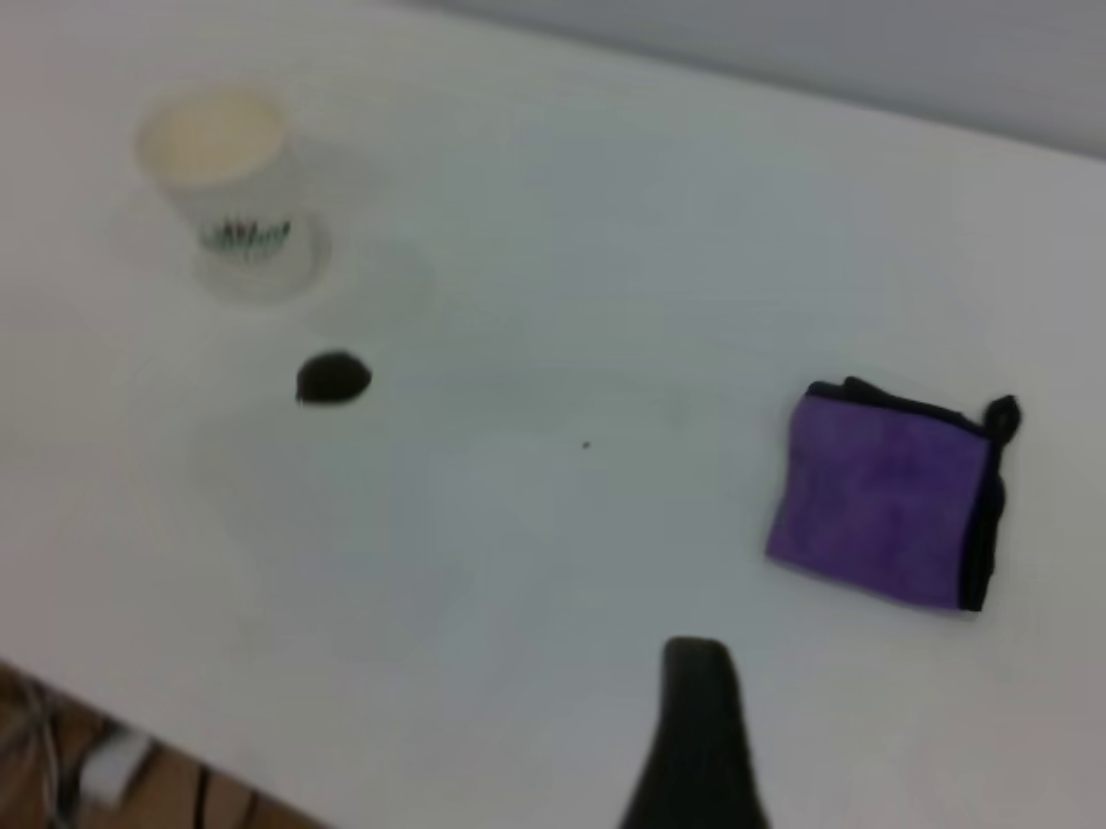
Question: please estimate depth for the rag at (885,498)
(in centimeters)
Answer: roughly 55.7 centimeters

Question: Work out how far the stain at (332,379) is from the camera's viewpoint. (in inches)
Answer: roughly 25.3 inches

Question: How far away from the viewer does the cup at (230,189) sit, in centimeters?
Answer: roughly 59.2 centimeters

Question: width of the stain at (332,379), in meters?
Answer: roughly 0.047 meters

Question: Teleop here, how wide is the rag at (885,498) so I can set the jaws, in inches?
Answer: roughly 4.4 inches

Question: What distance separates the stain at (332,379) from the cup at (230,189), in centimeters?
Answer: roughly 12.5 centimeters

